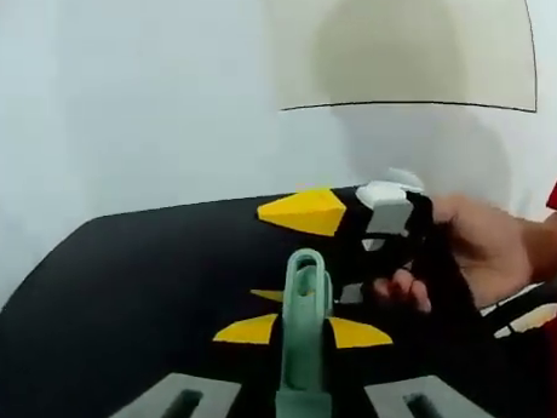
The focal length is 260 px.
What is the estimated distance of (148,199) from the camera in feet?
1.68

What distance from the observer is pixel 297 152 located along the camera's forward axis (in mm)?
446

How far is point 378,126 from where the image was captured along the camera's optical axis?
41.3 centimetres

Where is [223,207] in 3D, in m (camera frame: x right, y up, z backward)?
(-0.100, 0.002, -0.458)

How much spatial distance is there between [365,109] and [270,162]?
19.4cm

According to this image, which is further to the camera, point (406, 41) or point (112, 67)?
point (112, 67)

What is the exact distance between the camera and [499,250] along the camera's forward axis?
14.3 centimetres

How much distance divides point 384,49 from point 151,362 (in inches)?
21.04

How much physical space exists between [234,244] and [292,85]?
0.27 metres

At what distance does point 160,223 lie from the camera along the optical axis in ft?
1.46

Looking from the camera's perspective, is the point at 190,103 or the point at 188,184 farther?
the point at 188,184

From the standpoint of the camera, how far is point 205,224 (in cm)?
40.9

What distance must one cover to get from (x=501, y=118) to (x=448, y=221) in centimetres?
44.5

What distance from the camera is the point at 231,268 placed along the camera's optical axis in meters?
0.29

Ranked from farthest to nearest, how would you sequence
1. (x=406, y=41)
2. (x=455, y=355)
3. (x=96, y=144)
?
(x=96, y=144) > (x=406, y=41) > (x=455, y=355)

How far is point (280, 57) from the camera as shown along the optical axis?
14.78 inches

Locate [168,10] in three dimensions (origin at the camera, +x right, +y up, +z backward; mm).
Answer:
(-216, 360, -336)

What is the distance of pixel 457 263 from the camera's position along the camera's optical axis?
0.558ft

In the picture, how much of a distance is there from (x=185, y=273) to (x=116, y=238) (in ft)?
0.74

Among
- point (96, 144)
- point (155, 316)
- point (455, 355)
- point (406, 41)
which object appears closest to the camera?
point (455, 355)

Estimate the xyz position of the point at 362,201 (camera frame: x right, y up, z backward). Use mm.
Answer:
(52, 4, -154)

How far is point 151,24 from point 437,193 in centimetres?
66.1

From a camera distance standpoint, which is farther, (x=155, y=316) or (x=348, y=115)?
(x=348, y=115)
